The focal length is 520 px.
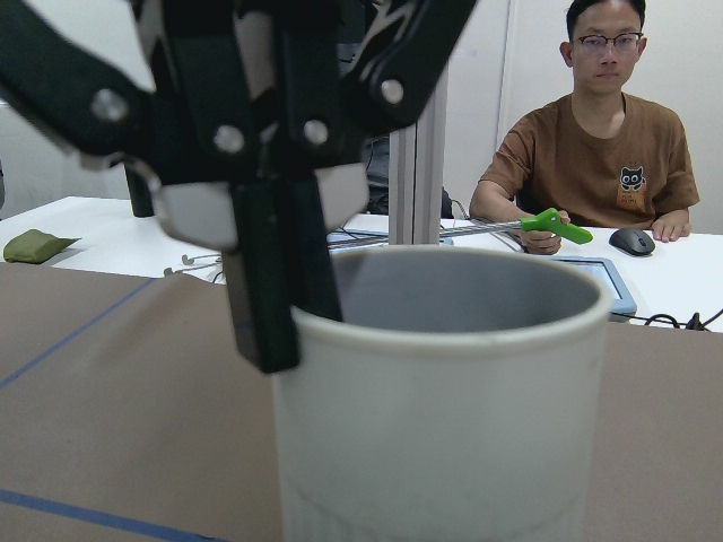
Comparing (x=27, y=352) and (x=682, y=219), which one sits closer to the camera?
(x=27, y=352)

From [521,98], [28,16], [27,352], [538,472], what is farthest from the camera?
[521,98]

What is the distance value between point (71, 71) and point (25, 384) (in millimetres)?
561

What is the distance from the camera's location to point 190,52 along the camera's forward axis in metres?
0.110

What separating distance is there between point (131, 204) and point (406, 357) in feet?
5.158

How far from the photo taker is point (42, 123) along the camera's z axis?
0.099 metres

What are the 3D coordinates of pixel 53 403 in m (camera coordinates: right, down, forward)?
(-0.307, 0.134, 0.518)

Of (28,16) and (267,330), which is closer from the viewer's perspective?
(28,16)

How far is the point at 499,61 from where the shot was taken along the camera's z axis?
2297 millimetres

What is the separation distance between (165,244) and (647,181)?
4.087ft

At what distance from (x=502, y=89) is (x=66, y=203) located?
1.803 meters

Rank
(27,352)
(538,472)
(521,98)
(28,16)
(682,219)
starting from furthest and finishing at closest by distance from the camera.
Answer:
(521,98), (682,219), (27,352), (538,472), (28,16)

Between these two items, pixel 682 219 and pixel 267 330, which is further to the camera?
pixel 682 219

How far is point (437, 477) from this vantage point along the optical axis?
123mm

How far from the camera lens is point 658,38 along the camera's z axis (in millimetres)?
2165

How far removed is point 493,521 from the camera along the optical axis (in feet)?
0.417

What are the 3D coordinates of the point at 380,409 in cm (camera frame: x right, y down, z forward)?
(0.4, 3.3, 12.1)

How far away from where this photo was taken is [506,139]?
1.447m

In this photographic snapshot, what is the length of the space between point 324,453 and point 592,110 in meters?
1.451

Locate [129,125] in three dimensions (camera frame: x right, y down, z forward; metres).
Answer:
(-0.048, -0.029, 0.106)

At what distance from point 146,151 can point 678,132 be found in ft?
5.161

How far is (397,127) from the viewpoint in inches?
5.38

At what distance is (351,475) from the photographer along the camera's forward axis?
0.427 feet
